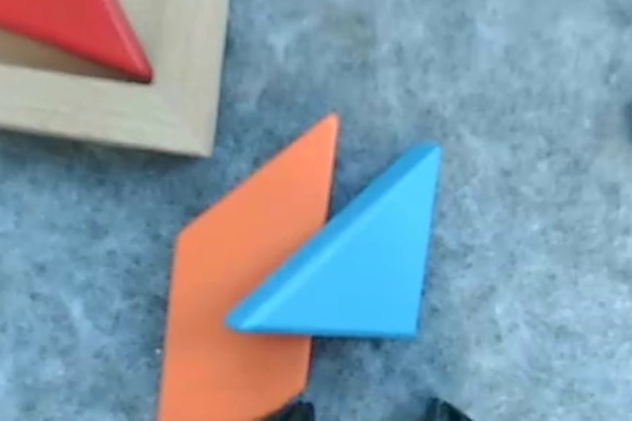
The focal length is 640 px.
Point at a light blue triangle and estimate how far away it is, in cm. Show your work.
Location: (358, 267)
Edges: (324, 225), (417, 326)
Size in pixels = √((417 - 324)² + (326 - 225)²) = 137 px
Physical size ≈ 2.4 cm
Distance = focal length · physical size / size in pixels = 640 · 2.4 / 137 = 11.2 cm
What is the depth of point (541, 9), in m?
0.114
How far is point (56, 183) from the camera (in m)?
0.115
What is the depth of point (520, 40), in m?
0.114
